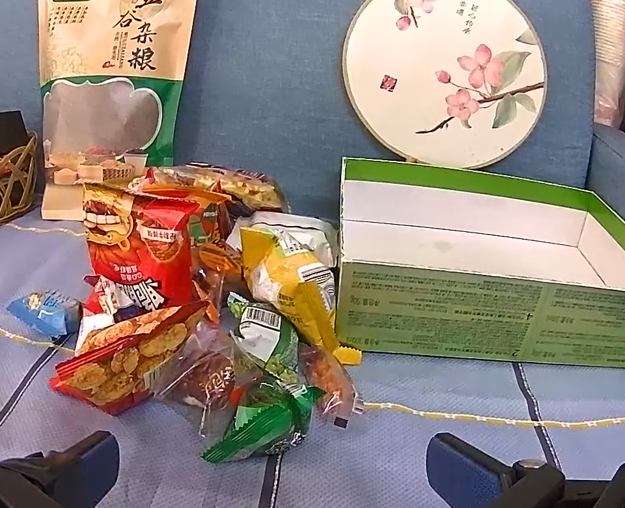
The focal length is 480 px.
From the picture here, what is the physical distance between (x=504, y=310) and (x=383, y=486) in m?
0.140

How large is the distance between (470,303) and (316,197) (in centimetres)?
24.4

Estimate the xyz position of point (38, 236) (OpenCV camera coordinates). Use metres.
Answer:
(-0.264, -0.024, 0.417)

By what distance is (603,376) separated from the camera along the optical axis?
30.3cm

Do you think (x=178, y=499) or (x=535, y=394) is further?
(x=535, y=394)

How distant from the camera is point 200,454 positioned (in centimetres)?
22.6

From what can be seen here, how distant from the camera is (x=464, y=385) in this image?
294mm

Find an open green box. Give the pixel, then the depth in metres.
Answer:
(500,277), 0.282 metres

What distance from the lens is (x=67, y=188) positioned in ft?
1.432

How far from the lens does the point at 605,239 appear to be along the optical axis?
0.423 m

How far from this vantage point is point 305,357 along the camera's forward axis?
288 millimetres

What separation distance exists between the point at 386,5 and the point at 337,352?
12.98 inches

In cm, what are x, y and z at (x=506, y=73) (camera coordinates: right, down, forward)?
(19.0, -18.1, 42.7)

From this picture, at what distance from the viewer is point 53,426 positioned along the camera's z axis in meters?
0.225

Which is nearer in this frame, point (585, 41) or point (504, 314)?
point (504, 314)

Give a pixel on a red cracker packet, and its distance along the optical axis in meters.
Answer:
(128, 361), 0.217 meters

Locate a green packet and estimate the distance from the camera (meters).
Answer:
[267, 423], 0.220 meters

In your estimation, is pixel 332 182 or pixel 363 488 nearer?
pixel 363 488

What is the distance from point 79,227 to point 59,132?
0.100 metres

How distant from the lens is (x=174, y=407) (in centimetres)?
24.8
